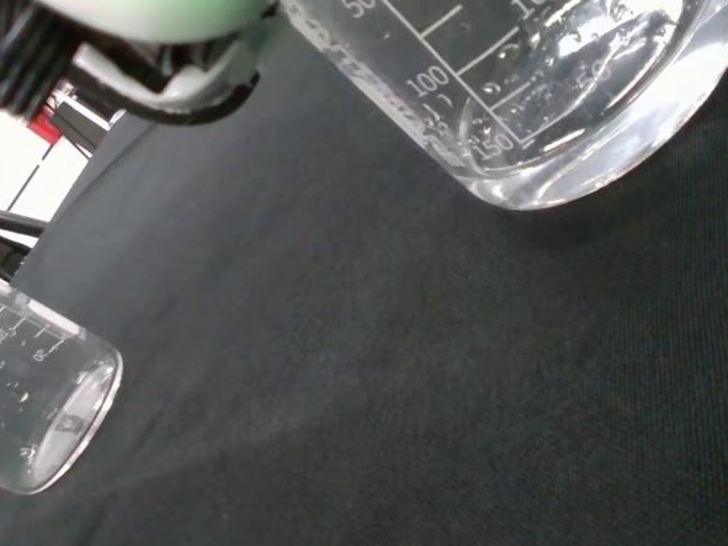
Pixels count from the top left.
The additional distance from the camera to point x=159, y=319, beyond point x=657, y=269, is 17.2 centimetres.
Seen from the camera, point x=309, y=345 lies at a depth of 18.6 centimetres.
The distance between the lens and point x=371, y=84 is 13.0 centimetres.
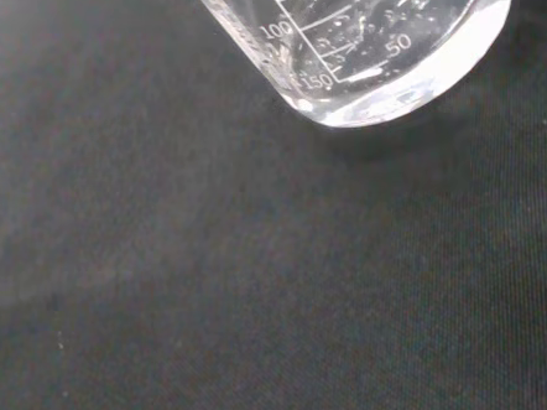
The additional distance from the camera to point x=17, y=323, beyond point x=306, y=292, is 5.4 centimetres.
Seen from the camera, point x=248, y=366 lies at a depth of 16.2 centimetres.
The distance between the lens and point x=472, y=55 is 17.1 centimetres.
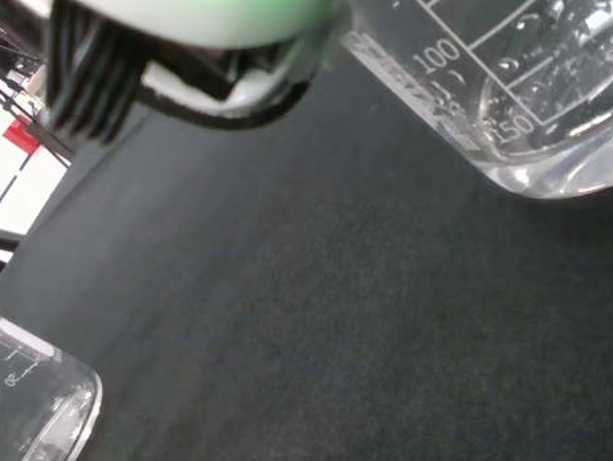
The additional distance from the camera to point x=370, y=260, beyond point x=573, y=64, is 6.9 centimetres.
Seen from the camera, point x=481, y=117 lies at a depth of 12.3 centimetres.
The distance between the lens and point x=277, y=319 is 20.3 centimetres.
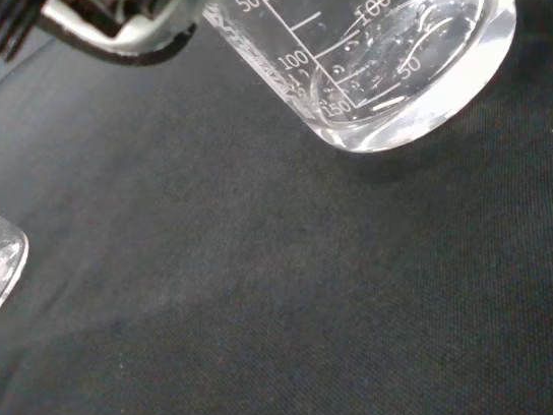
The additional distance from the camera to point x=152, y=193, beyond point x=471, y=281, is 12.1 centimetres.
Seen from the camera, point x=299, y=215 lies at a depth of 17.2 centimetres.
The distance between the lens and point x=75, y=270 is 24.7 centimetres.
